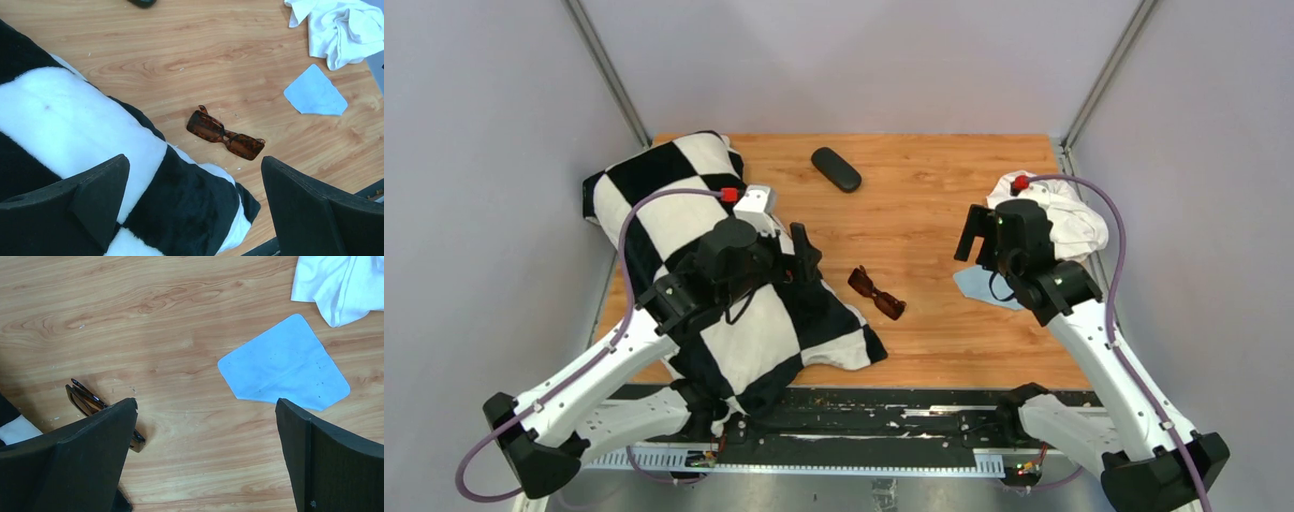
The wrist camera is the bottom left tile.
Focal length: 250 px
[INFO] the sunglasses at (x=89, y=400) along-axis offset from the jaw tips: 12cm
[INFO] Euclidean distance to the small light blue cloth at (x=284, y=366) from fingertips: 23cm
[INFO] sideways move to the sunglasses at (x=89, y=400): 18cm left
